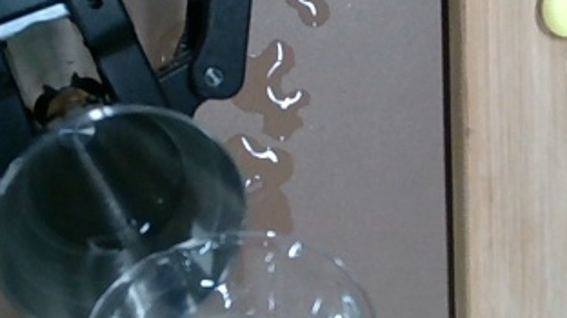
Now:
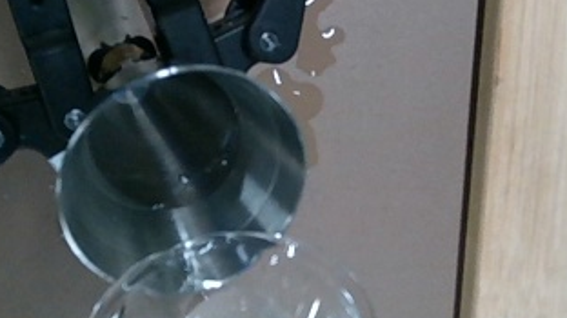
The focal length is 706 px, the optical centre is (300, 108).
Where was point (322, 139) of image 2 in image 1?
[296, 204]
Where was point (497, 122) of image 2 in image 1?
[472, 175]
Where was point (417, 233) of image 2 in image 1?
[403, 297]
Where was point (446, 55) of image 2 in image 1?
[415, 111]
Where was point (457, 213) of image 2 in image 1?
[443, 273]
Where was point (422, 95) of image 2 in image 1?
[395, 153]
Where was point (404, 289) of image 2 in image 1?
out of view
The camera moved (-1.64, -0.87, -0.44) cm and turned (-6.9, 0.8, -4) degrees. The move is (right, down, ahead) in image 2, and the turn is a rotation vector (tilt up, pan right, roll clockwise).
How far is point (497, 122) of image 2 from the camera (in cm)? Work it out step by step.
In image 1: (472, 175)
Lens distortion: small
With the camera's turn undone = (472, 175) rotated by (6.9, -0.8, 4) degrees = (459, 101)
Shift in x = 459 - 497 = -38 px
Pixels from centre = 459 - 300 = 159 px
Depth = (focal length × move right - pixels from centre × move ahead) / shift = (706 × (-1.64) - 159 × (-0.44)) / (-38) = (-1157.84 - (-69.96)) / (-38) = -1087.88 / (-38) = 28.6 cm
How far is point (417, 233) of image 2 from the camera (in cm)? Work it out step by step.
In image 1: (403, 297)
Lens distortion: small
With the camera's turn undone = (403, 297) rotated by (6.9, -0.8, 4) degrees = (380, 214)
Shift in x = 380 - 417 = -37 px
Pixels from centre = 380 - 300 = 80 px
Depth = (focal length × move right - pixels from centre × move ahead) / shift = (706 × (-1.64) - 80 × (-0.44)) / (-37) = (-1157.84 - (-35.2)) / (-37) = -1122.64 / (-37) = 30.3 cm
